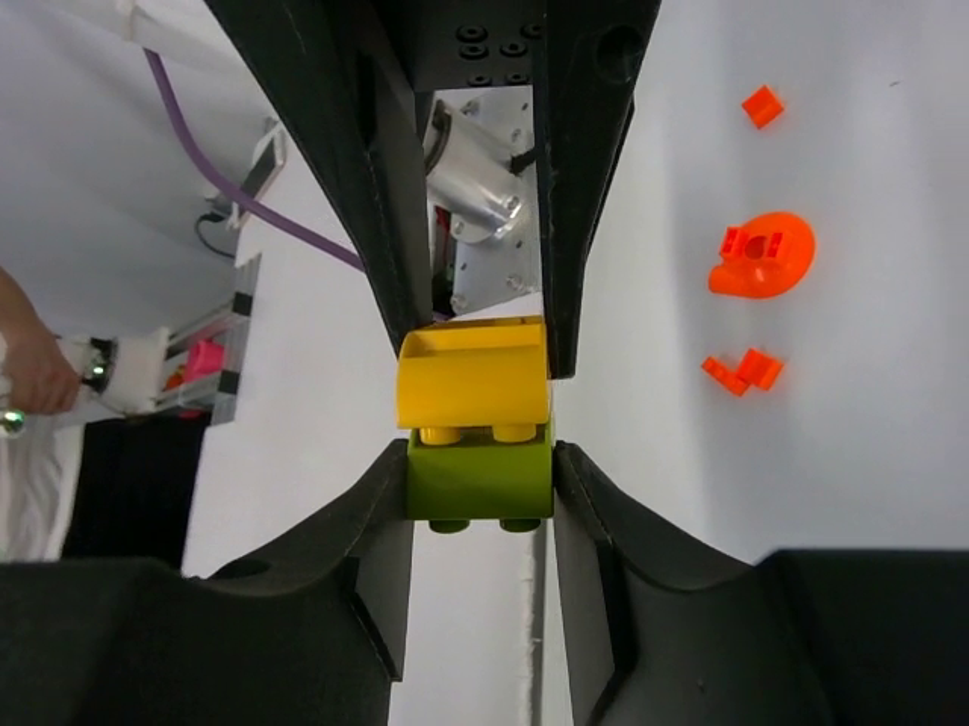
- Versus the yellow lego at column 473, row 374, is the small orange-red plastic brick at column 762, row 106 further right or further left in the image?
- right
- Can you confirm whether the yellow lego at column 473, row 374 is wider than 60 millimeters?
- no
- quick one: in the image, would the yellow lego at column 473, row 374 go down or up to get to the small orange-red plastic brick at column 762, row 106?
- up
